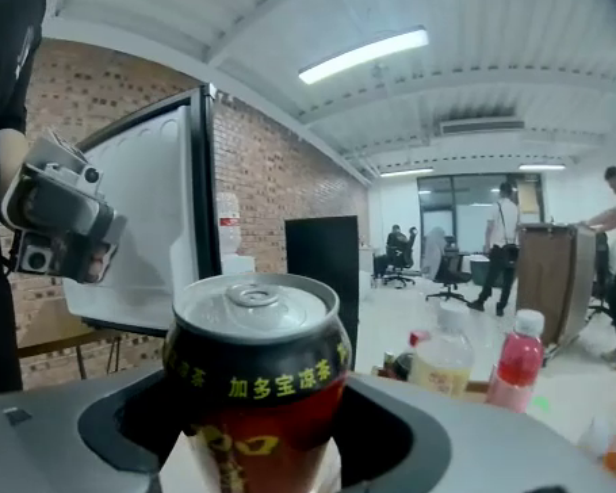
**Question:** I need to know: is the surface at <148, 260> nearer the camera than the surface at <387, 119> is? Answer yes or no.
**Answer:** Yes.

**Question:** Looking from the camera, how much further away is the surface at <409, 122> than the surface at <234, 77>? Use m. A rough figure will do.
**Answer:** 1.4

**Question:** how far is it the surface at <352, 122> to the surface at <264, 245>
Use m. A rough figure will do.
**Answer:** 2.8

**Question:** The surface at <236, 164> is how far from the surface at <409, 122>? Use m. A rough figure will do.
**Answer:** 3.3

